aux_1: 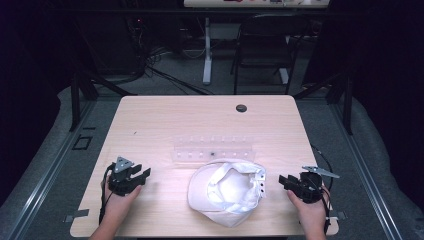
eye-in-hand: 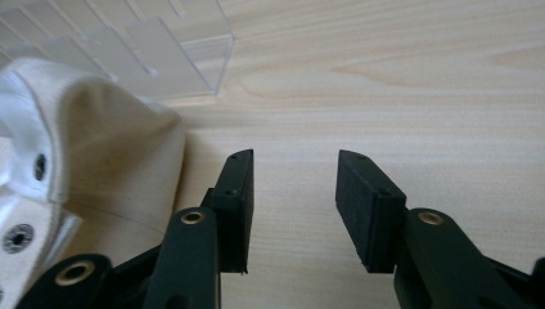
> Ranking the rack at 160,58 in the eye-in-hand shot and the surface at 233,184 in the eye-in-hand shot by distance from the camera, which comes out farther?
rack at 160,58 in the eye-in-hand shot
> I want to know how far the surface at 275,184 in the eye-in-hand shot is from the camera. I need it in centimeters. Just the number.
16.0
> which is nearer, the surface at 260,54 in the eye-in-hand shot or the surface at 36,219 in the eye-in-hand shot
surface at 36,219 in the eye-in-hand shot
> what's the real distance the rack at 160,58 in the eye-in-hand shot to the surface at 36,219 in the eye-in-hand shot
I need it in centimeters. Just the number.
12.6
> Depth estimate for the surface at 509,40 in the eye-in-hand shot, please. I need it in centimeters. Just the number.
15.7
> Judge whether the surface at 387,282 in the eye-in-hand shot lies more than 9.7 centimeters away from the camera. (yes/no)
Yes
